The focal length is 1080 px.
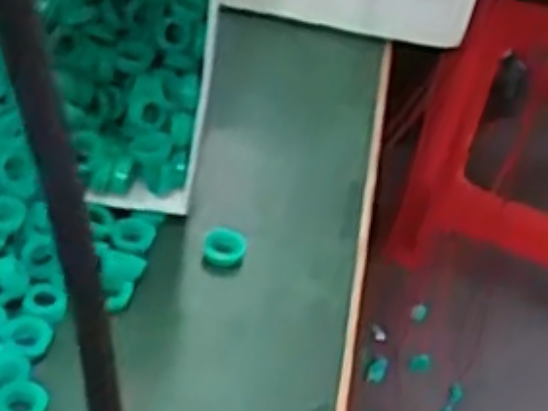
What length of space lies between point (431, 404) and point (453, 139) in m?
0.355

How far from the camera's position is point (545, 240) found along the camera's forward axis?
4.616ft

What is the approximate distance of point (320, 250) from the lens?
1.945ft

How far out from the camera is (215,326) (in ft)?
1.764

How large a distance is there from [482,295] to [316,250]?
84.8 centimetres

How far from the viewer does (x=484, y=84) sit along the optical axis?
1276 millimetres

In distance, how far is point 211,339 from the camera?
530 millimetres

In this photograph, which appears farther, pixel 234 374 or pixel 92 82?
pixel 92 82

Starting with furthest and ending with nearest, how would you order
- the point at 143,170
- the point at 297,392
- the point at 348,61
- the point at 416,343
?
the point at 416,343, the point at 348,61, the point at 143,170, the point at 297,392

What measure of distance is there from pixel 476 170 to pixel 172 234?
41.83 inches

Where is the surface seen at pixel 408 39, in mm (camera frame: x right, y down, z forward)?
(91, -112, 733)

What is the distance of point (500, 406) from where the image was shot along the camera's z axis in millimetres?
1451

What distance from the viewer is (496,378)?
56.56 inches

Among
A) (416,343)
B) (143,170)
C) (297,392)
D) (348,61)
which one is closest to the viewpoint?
(297,392)

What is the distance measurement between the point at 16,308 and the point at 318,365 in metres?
0.149

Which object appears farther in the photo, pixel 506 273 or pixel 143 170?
pixel 506 273

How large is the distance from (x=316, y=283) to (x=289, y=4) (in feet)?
0.789

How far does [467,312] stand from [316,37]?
0.745 metres

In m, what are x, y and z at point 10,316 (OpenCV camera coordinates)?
(-0.126, 0.053, 0.522)

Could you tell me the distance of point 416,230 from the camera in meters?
1.377

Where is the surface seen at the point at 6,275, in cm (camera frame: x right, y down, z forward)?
(-13.0, 3.4, 53.2)

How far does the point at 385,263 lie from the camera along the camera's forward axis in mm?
1378

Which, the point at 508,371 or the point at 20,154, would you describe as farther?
the point at 508,371
